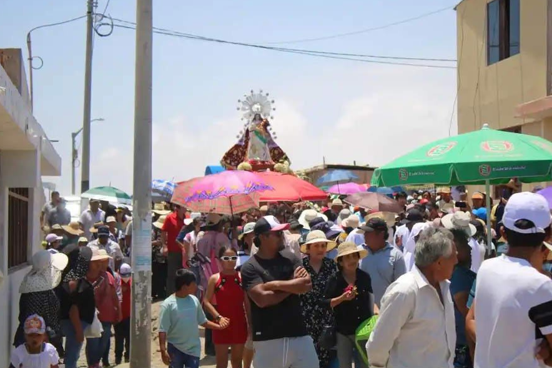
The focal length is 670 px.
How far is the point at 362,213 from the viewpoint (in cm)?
1573

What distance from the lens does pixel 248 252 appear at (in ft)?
32.3

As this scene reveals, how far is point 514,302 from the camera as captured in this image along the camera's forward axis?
3620mm

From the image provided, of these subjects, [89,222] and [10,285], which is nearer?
[10,285]

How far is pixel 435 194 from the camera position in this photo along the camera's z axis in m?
20.4

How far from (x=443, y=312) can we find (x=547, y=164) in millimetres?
3607

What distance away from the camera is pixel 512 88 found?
16.7 m

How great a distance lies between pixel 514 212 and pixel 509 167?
359 centimetres

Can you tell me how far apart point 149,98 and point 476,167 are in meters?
3.64

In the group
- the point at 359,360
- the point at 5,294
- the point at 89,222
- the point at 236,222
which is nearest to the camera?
the point at 359,360

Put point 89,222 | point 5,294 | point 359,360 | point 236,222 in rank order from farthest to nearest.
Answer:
point 89,222, point 236,222, point 5,294, point 359,360

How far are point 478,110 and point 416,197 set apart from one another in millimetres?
4787

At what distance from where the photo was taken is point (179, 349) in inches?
272

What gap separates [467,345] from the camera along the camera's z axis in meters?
5.49

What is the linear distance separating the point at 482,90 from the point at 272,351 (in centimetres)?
1425

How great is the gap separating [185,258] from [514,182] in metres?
7.15

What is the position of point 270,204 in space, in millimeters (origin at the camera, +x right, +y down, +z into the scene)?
(-153, 595, 19204)

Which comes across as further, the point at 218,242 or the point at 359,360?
the point at 218,242

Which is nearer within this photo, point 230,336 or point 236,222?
point 230,336

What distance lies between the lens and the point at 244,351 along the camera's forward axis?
7.70 metres

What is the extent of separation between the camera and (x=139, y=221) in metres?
7.14

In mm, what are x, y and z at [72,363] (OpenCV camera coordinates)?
(-2363, 2077, 7711)

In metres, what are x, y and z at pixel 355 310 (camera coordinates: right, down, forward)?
(0.78, 1.24, 6.50)
